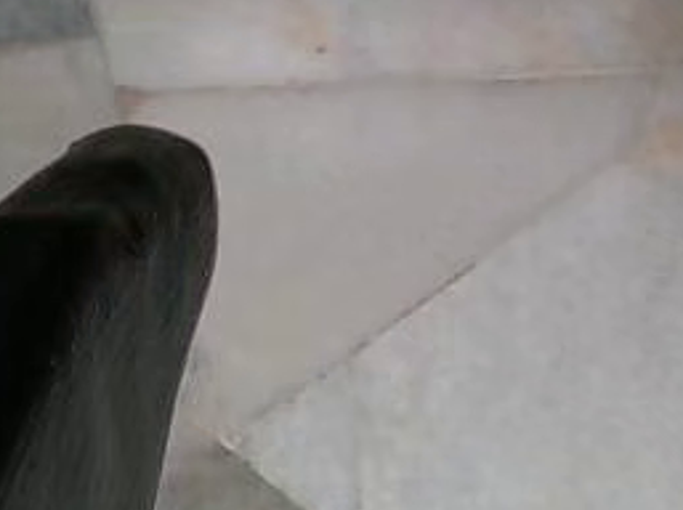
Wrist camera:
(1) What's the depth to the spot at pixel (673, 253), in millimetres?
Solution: 616
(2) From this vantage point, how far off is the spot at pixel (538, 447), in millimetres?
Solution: 670
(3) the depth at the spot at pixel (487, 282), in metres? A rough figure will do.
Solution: 0.65
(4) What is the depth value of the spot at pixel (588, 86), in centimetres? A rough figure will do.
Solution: 61
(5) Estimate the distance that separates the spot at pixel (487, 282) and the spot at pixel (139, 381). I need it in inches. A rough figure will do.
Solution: 23
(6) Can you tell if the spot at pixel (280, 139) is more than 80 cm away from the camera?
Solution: No
